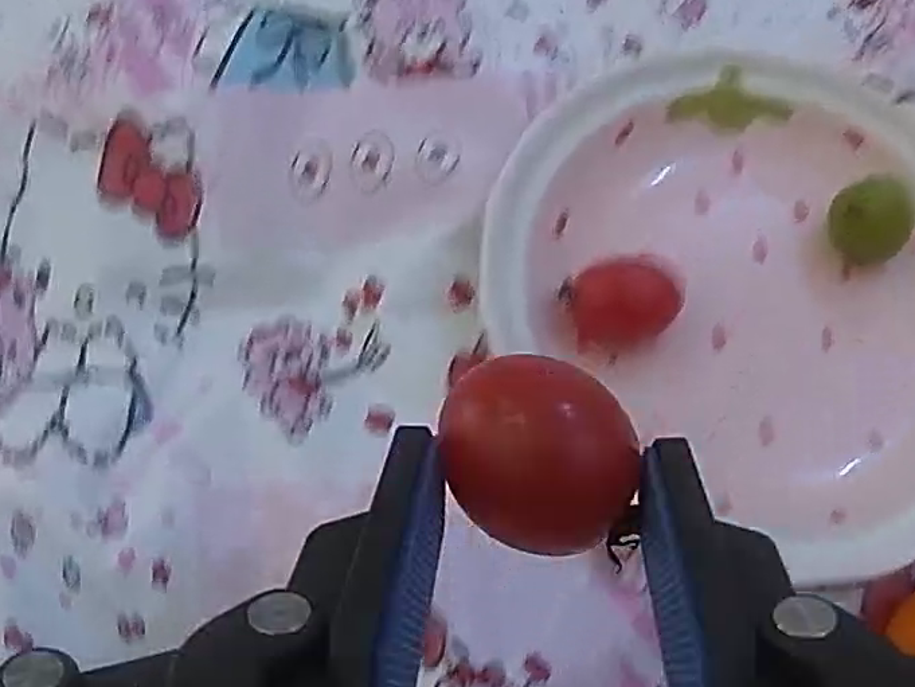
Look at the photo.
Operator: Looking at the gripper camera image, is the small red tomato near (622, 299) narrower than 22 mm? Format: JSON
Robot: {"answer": false}
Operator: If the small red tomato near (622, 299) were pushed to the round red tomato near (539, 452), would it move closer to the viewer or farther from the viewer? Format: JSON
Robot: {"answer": "closer"}
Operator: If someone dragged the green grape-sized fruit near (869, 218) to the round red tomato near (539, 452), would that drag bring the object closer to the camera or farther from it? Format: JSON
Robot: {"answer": "closer"}
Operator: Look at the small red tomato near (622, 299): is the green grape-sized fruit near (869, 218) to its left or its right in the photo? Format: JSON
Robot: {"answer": "right"}
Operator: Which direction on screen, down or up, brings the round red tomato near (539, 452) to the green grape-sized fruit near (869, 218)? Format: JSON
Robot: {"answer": "up"}
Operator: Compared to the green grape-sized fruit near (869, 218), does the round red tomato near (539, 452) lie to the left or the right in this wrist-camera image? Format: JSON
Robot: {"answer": "left"}
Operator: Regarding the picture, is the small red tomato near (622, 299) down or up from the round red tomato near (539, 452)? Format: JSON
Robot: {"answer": "up"}
